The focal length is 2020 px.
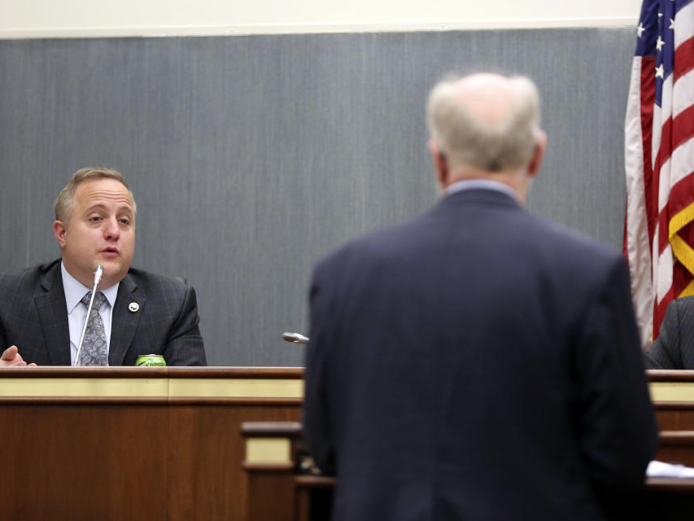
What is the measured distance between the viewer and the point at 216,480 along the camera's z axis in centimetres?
549

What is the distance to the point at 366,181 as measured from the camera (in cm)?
1056

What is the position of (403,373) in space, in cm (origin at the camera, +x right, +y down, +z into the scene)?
(9, 17, 301)

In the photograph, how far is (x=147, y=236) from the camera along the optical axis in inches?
421

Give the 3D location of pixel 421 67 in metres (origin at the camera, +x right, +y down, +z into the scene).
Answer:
(0.39, -1.00, 10.51)

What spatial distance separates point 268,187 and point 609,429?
776 cm

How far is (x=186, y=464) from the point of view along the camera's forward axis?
550 centimetres

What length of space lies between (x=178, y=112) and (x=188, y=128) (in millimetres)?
102

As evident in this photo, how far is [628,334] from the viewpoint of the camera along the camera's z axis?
9.81ft

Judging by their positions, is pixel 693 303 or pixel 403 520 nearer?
pixel 403 520

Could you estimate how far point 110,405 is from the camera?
5549 mm

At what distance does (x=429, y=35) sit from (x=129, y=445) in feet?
17.7

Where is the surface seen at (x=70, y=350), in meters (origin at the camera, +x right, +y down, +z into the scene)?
(-0.97, 0.31, 7.06)

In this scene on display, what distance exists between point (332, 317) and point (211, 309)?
7.52m

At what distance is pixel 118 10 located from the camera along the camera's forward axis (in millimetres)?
10802

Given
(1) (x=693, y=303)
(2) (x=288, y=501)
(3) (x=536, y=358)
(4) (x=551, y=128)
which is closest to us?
(3) (x=536, y=358)

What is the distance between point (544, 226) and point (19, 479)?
9.15ft

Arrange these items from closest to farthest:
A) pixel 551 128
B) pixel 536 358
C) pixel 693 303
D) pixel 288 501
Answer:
1. pixel 536 358
2. pixel 288 501
3. pixel 693 303
4. pixel 551 128

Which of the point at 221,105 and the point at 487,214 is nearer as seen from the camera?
the point at 487,214

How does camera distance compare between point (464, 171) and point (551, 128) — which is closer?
point (464, 171)

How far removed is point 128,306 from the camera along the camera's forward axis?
726cm

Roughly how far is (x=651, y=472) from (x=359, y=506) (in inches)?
34.0

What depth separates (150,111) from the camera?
10.7m
